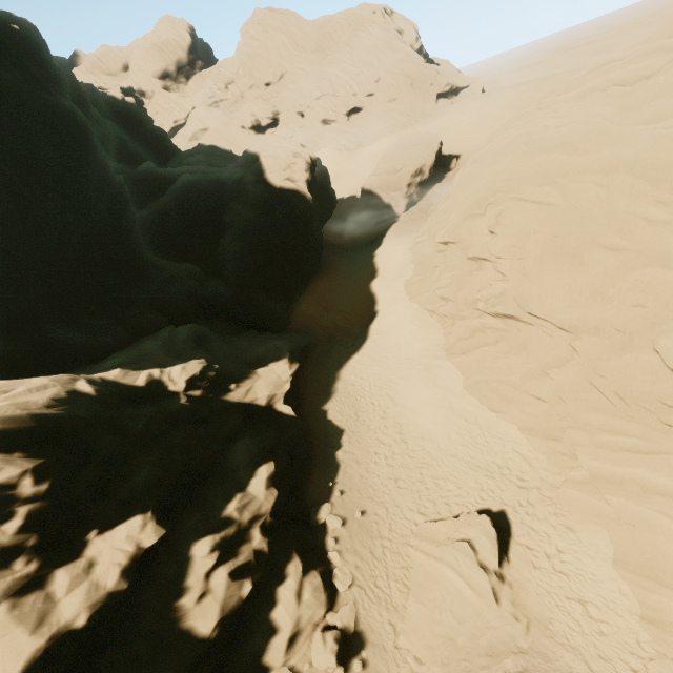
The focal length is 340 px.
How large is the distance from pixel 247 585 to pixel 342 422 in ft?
31.3

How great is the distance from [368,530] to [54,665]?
1029 centimetres

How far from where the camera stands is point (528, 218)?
12.8 m

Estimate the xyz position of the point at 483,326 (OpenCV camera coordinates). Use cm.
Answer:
(749, -51, 1719)

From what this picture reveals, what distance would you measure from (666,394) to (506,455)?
6.44m

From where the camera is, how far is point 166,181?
31312mm

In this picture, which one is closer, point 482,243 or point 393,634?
point 393,634

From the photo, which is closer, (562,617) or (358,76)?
(562,617)

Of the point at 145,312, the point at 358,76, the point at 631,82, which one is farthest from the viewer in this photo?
the point at 358,76

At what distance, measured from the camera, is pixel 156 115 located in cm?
6544

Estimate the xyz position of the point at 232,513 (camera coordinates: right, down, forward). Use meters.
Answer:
(-3.95, 6.76, 12.84)

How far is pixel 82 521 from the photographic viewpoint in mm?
10742

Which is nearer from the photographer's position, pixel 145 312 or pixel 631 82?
pixel 631 82

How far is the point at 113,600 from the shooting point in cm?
949

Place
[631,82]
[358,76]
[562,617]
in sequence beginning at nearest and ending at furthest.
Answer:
[562,617] → [631,82] → [358,76]

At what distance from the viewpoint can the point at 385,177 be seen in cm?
3856

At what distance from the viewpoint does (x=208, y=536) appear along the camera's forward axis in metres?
11.9

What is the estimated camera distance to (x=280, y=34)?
202 feet

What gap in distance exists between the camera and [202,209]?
1157 inches

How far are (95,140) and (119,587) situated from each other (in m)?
24.5

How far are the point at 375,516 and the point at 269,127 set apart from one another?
68985mm

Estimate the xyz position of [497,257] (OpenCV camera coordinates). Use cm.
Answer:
(700, -344, 1459)

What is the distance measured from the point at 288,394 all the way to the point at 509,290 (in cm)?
1288
